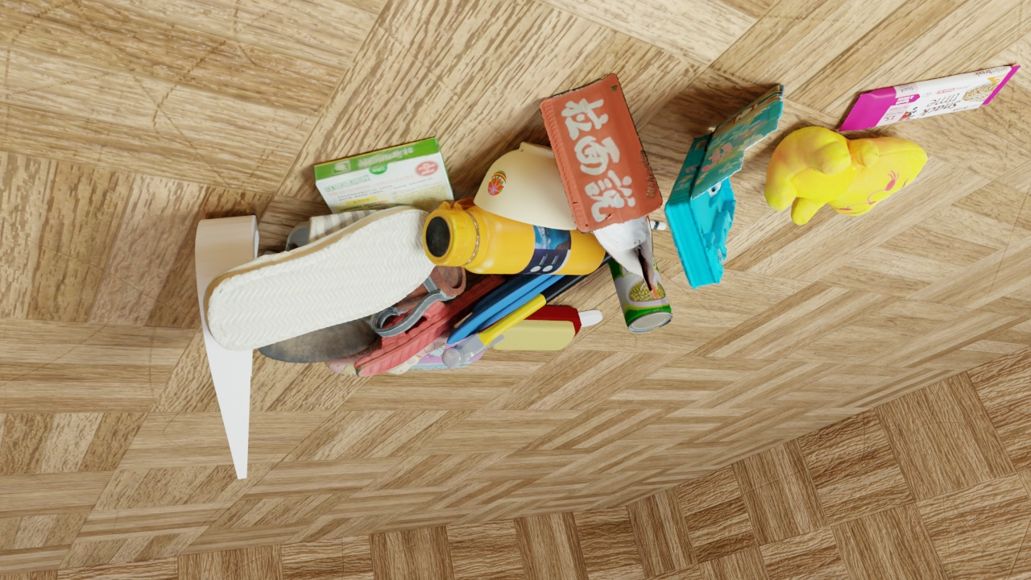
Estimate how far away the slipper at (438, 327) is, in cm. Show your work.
Edge pixels: (357, 375), (502, 276)
Actual size across the line of sight: about 24.3 cm
Size in the image = sqrt((502 - 357)^2 + (375 - 276)^2) = 176 px
Focal length: about 740 px
Depth = focal length * actual size / size in the image = 740 * 24.3 / 176 = 102.2 cm
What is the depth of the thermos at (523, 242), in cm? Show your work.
Edge pixels: (424, 225), (603, 262)
Actual size across the line of sight: about 21.2 cm
Size in the image = sqrt((603 - 424)^2 + (262 - 225)^2) = 183 px
Depth = focal length * actual size / size in the image = 740 * 21.2 / 183 = 85.7 cm
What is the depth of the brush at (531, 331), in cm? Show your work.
Edge pixels: (493, 347), (577, 310)
Actual size across the line of sight: about 15.0 cm
Size in the image = sqrt((577 - 493)^2 + (347 - 310)^2) = 92 px
Depth = focal length * actual size / size in the image = 740 * 15.0 / 92 = 120.7 cm
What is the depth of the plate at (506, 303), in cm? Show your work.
Edge pixels: (447, 342), (551, 274)
Actual size across the line of sight: about 17.4 cm
Size in the image = sqrt((551 - 447)^2 + (342 - 274)^2) = 124 px
Depth = focal length * actual size / size in the image = 740 * 17.4 / 124 = 103.8 cm
